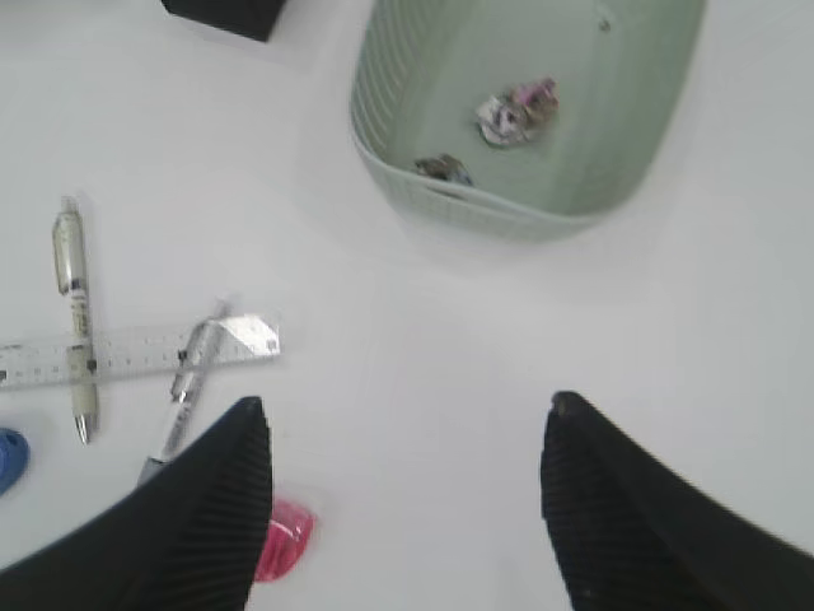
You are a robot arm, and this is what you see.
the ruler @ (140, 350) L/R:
left
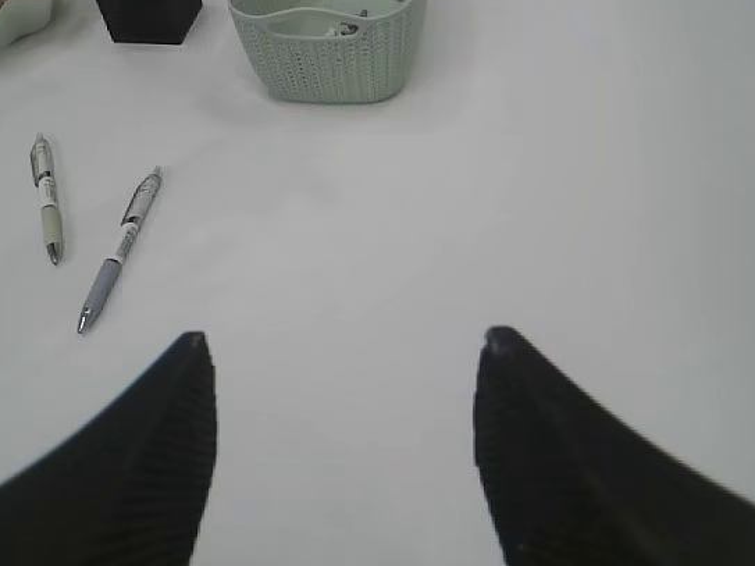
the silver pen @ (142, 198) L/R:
left
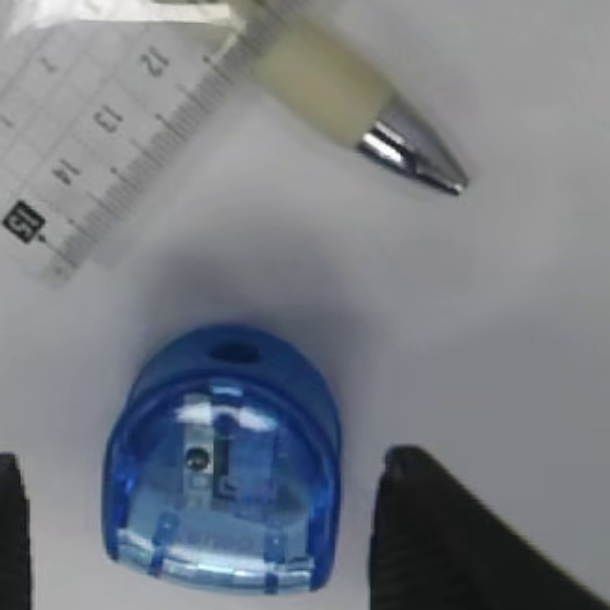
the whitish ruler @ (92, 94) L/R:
left
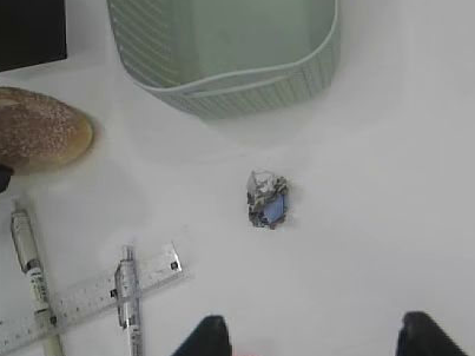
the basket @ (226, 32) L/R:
left
